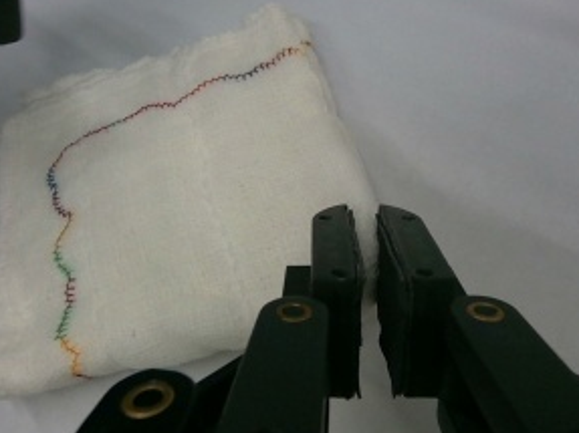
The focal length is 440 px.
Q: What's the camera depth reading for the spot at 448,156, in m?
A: about 0.143 m
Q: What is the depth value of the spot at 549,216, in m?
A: about 0.123 m
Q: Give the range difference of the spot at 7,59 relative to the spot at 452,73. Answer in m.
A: about 0.104 m
